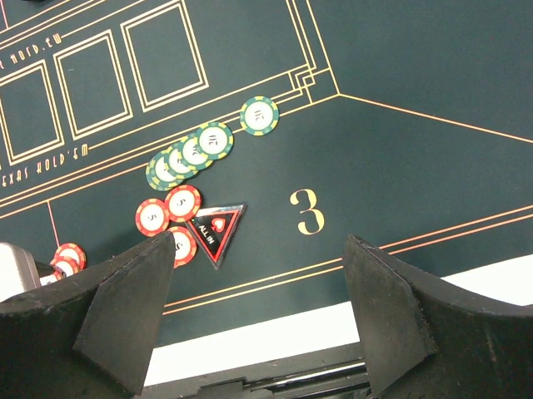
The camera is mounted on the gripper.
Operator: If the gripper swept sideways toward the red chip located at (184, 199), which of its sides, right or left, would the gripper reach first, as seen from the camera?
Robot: right
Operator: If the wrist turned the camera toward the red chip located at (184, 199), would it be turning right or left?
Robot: left
